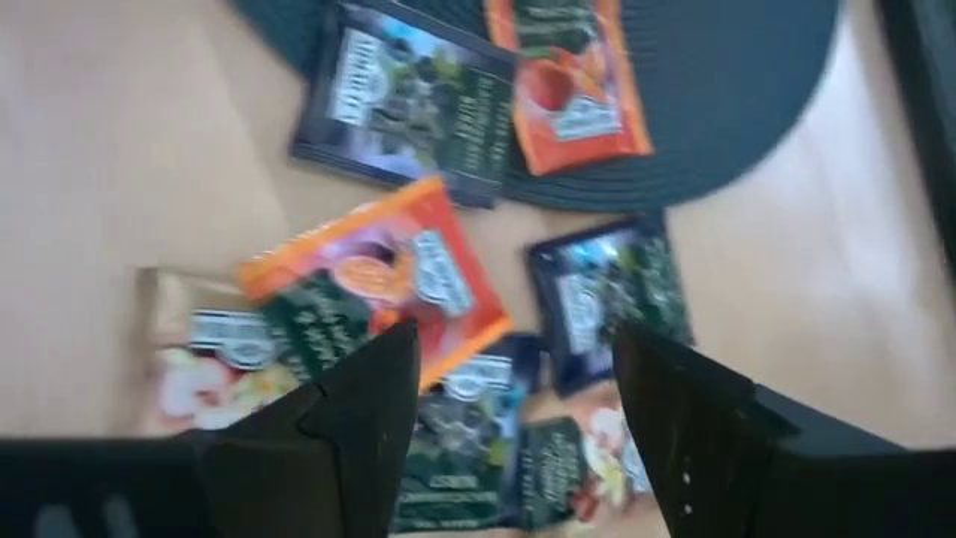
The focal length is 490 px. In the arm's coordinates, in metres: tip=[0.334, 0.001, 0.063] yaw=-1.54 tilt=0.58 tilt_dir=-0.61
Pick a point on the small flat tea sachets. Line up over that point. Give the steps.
Small flat tea sachets: pixel (435, 320)
Spot straight below the gripper: (435, 337)
Offset right in the image ≈ -0.001 m
Offset up in the image ≈ 0.005 m
Image right, in the arm's axes = (cos(yaw), sin(yaw)) = (cos(-1.54), sin(-1.54)) = (0.031, -1.000)
Image up, in the arm's axes = (-sin(yaw), cos(yaw)) = (1.000, 0.031)
Move = offset right * image right + offset up * image up = -0.001 * (0.031, -1.000) + 0.005 * (1.000, 0.031) = (0.005, 0.001) m
Target = tip + move = (0.334, 0.001) + (0.005, 0.001) = (0.339, 0.002) m
Length of the move = sqrt(0.005^2 + 0.001^2) = 0.005 m
Lined up to begin with (within 0.02 m)? 0.005 < 0.02, so yes
